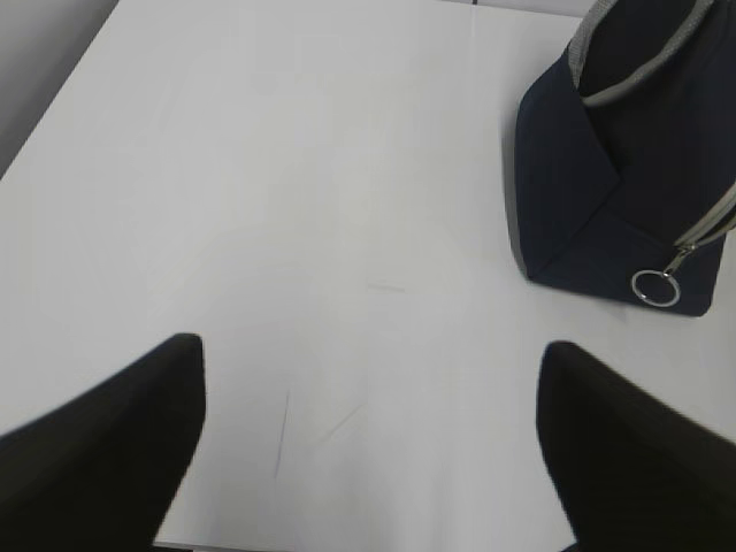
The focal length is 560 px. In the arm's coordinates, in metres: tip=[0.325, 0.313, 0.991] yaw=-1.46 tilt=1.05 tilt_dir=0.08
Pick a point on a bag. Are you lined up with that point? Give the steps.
Bag: pixel (628, 162)
Spot straight below the gripper: below the picture
Gap right in the picture ≈ 0.153 m
Gap up in the picture ≈ 0.199 m
Picture right, in the arm's axes = (cos(yaw), sin(yaw)) = (cos(-1.46), sin(-1.46)) = (0.111, -0.994)
Picture up, in the arm's axes = (-sin(yaw), cos(yaw)) = (0.994, 0.111)
Move = gap right * picture right + gap up * picture up = 0.153 * (0.111, -0.994) + 0.199 * (0.994, 0.111) = (0.215, -0.130) m
Goal = tip + move = (0.325, 0.313) + (0.215, -0.130) = (0.540, 0.183) m
Length of the move = sqrt(0.215^2 + (-0.130)^2) = 0.251 m
Lined up (within 0.02 m)? 0.251 >= 0.02, so no
